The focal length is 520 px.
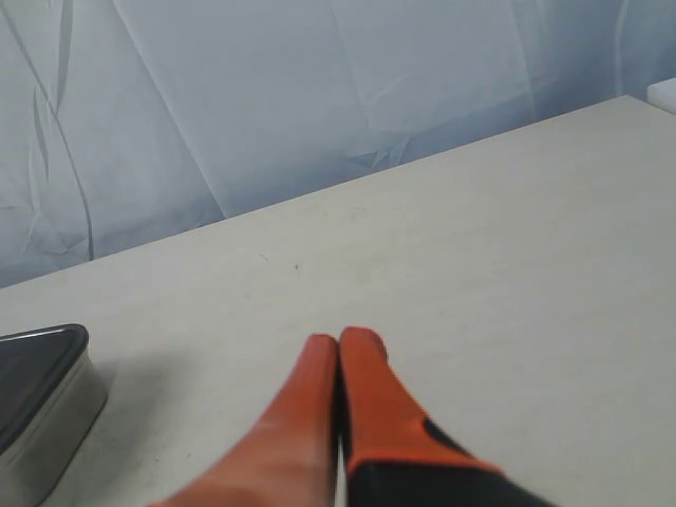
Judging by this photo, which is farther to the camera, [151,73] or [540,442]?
[151,73]

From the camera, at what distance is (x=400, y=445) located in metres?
0.07

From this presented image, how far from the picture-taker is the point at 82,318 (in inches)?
23.15

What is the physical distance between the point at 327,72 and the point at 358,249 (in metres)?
0.26

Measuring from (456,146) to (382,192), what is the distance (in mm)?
165

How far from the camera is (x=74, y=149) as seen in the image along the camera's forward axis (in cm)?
70.7

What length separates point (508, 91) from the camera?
0.69m

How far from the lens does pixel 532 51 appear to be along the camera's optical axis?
0.67 metres

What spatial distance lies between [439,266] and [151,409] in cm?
27.1

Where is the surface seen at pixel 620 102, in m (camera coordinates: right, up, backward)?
(0.347, 0.157, -0.642)

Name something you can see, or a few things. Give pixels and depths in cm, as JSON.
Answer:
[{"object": "lunch box", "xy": [49, 407], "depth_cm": 37.5}]

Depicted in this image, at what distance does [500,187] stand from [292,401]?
510 mm

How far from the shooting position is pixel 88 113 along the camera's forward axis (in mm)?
682

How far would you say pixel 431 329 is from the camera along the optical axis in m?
0.40

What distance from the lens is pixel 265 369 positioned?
1.389 feet

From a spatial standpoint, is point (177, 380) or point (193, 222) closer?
point (177, 380)

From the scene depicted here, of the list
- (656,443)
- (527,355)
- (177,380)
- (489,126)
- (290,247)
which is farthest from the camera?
(489,126)

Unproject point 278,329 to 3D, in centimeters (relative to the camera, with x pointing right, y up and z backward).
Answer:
(-5.2, -8.7, -46.3)
